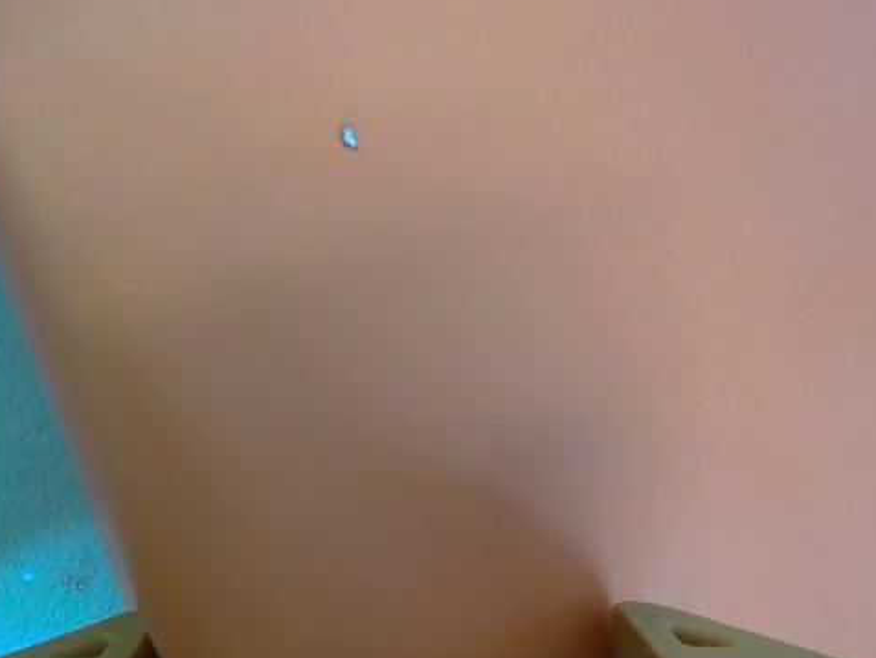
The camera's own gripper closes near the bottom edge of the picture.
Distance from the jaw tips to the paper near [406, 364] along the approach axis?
~0.3in

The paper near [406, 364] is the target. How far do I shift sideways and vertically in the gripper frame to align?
right: 0.1in and up: 1.4in

